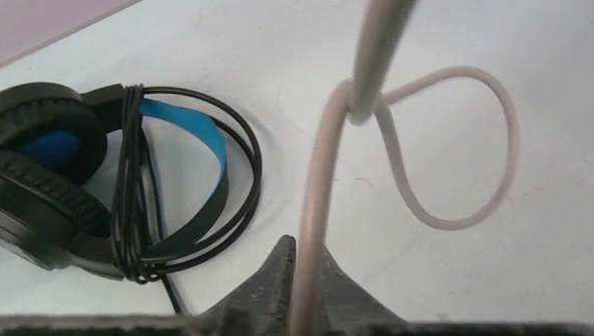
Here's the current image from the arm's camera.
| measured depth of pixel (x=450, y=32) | 49.1 cm. |
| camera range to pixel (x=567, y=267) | 33.1 cm. |
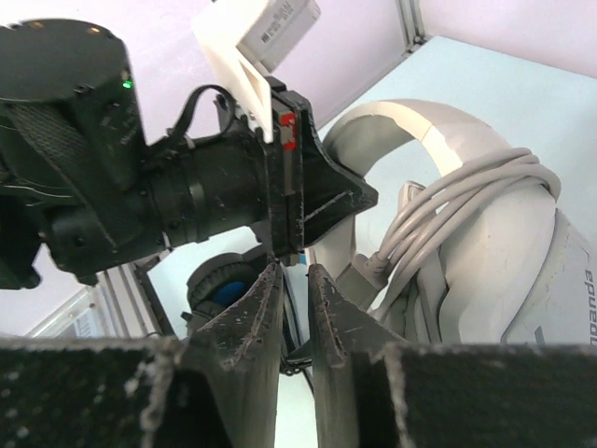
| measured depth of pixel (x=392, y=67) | 80.7 cm. |
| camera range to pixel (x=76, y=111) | 13.6 cm. |
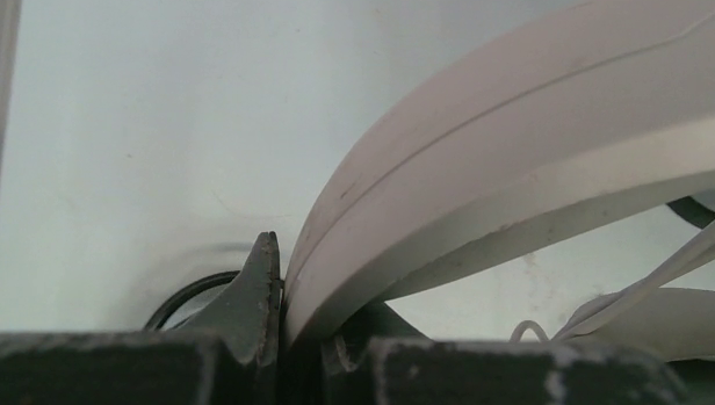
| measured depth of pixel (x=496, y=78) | 7.7 cm. |
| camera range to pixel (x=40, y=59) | 48.3 cm. |
